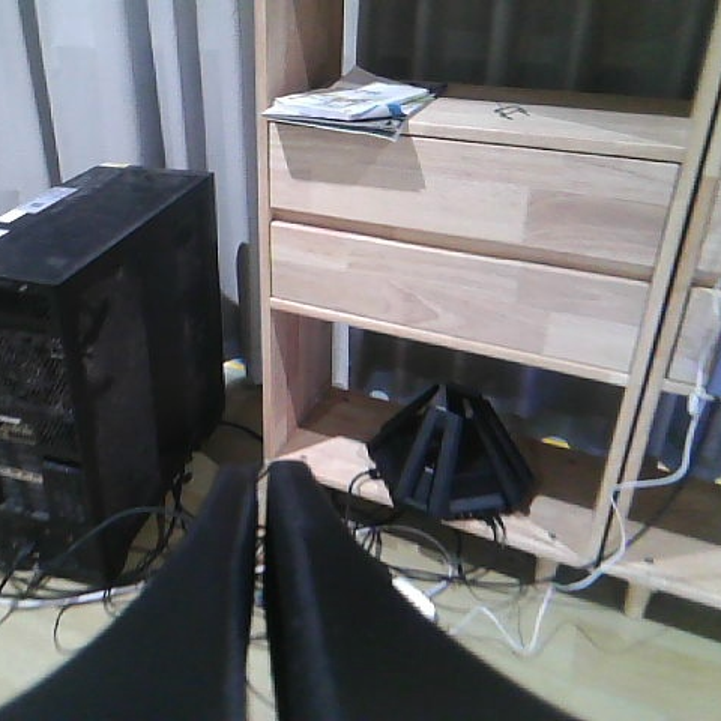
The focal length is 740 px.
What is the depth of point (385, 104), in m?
1.054
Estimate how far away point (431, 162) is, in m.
1.022
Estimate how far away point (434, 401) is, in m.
1.284
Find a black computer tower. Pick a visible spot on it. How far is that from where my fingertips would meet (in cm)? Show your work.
Where the fingertips would meet: at (267, 514), depth ≈ 12.0 cm
Black computer tower: at (71, 311), depth ≈ 107.6 cm
Ahead = object depth − fingertip depth = 107.6 − 12.0 = 95.6 cm
Right of the fingertips ≈ -28.1 cm
Down from the fingertips ≈ -5.5 cm
Distance = √(ahead² + right² + down²) = √(95.6² + (-28.1)² + (-5.5)²) = 99.8 cm
